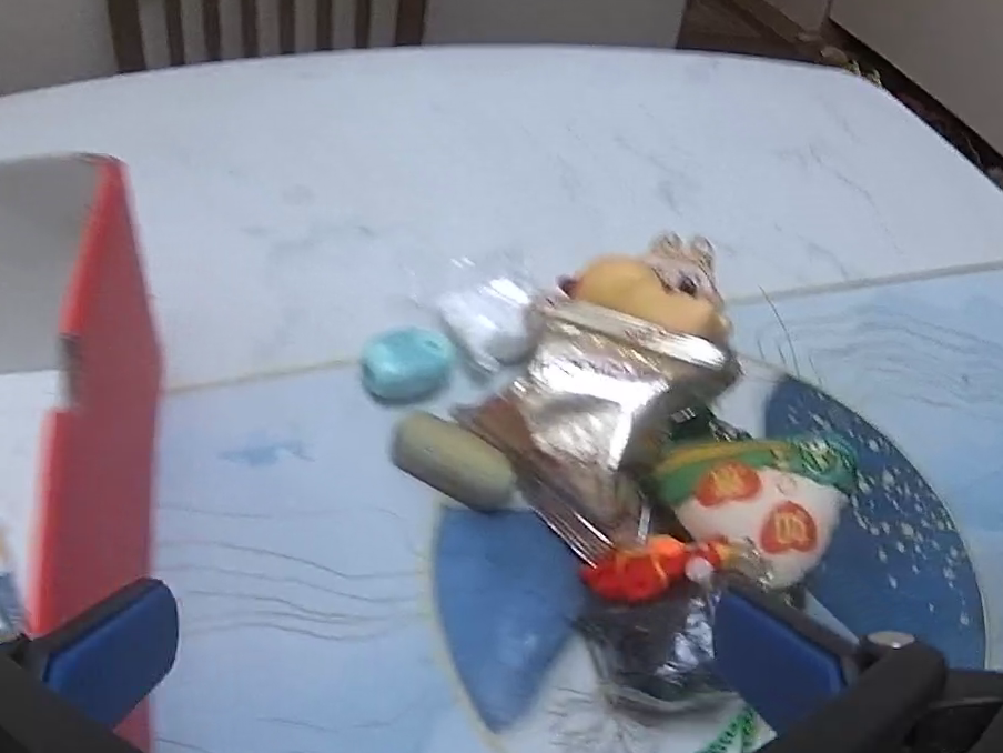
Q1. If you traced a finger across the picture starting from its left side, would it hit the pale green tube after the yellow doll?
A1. no

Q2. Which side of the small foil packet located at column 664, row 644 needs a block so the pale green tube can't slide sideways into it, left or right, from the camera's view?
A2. left

